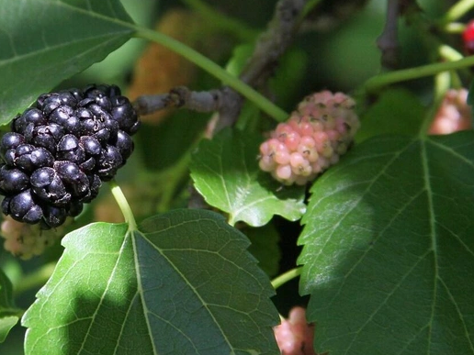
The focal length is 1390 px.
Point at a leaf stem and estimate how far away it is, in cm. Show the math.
Pixel: (214, 72)
Endpoints: (136, 27), (287, 117)
Span in the image = √((287 − 136)² + (117 − 27)²) = 176 px
Real span ≈ 2.8 cm
Depth = focal length × real span / span in the image = 1390 × 2.8 / 176 = 22.1 cm
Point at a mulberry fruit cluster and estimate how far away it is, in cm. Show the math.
Pixel: (63, 153)
Endpoints: (4, 212), (120, 94)
Span in the image = √((120 − 4)² + (212 − 94)²) = 165 px
Real span ≈ 2.4 cm
Depth = focal length × real span / span in the image = 1390 × 2.4 / 165 = 20.2 cm
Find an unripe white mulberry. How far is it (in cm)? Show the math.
Pixel: (310, 138)
Endpoints: (271, 175), (354, 100)
Span in the image = √((354 − 271)² + (175 − 100)²) = 112 px
Real span ≈ 1.7 cm
Depth = focal length × real span / span in the image = 1390 × 1.7 / 112 = 21.1 cm
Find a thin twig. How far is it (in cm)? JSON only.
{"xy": [393, 22], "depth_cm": 24.2}
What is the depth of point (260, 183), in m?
0.216
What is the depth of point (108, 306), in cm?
20.1
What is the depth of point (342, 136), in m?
0.214
